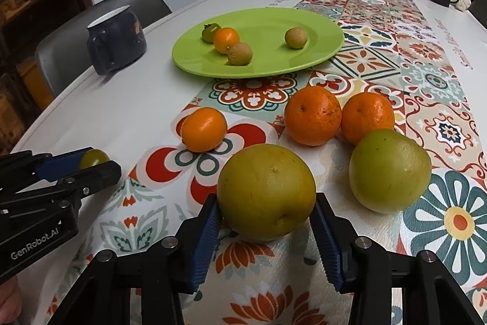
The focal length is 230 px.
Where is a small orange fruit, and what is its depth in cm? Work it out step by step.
Pixel: (203, 130)
Edge pixels: (183, 143), (224, 116)
Span in the image = √((224 - 183)² + (143 - 116)²) = 49 px
Physical span ≈ 3.5 cm
Depth = focal length · physical span / span in the image = 230 · 3.5 / 49 = 16.4 cm
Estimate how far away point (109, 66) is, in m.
0.27
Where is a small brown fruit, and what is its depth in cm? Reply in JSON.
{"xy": [240, 53], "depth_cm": 23.0}
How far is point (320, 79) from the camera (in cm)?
22.7
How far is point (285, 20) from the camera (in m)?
0.32
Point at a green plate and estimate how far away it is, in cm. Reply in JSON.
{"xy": [261, 27], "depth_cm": 32.3}
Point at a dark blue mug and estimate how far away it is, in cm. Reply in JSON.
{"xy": [116, 41], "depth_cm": 26.3}
